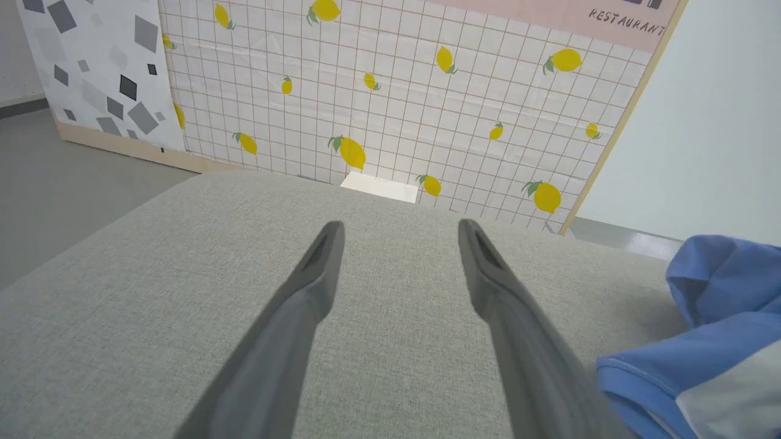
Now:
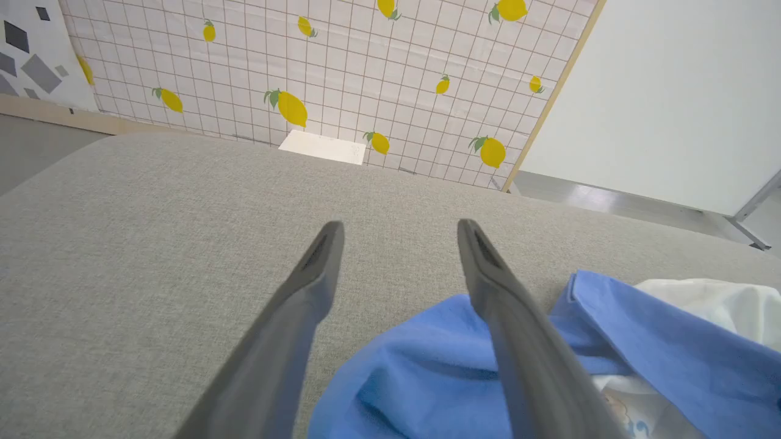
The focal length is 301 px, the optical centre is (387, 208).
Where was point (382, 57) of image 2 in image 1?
[439, 106]
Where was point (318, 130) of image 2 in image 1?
[374, 173]
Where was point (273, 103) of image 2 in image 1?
[336, 148]
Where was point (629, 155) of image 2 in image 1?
[699, 203]
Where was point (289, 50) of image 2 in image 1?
[354, 101]
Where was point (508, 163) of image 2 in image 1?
[564, 208]
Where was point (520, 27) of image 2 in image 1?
[575, 77]
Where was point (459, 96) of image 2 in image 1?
[513, 141]
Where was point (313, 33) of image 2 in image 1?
[377, 86]
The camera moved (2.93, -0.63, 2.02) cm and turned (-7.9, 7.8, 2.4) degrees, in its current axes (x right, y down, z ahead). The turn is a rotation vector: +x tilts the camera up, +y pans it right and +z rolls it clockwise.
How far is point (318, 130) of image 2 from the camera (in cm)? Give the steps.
In image 1: (374, 173)
Lens distortion: small
With the camera's turn undone = (374, 173) rotated by (7.9, -7.8, -2.4) degrees = (329, 130)
Shift in x = 329 - 318 = 11 px
Pixels from centre = 329 - 387 = -58 px
Depth = (focal length * move right - pixels from centre * move ahead) / shift = (301 * 2.93 - (-58) * 2.02) / 11 = (881.93 - (-117.16)) / 11 = 999.09 / 11 = 90.8 cm
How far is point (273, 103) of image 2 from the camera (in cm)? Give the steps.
In image 1: (336, 148)
Lens distortion: small
With the camera's turn undone = (336, 148) rotated by (7.9, -7.8, -2.4) degrees = (286, 104)
Shift in x = 286 - 273 = 13 px
Pixels from centre = 286 - 387 = -101 px
Depth = (focal length * move right - pixels from centre * move ahead) / shift = (301 * 2.93 - (-101) * 2.02) / 13 = (881.93 - (-204.02)) / 13 = 1085.95 / 13 = 83.5 cm
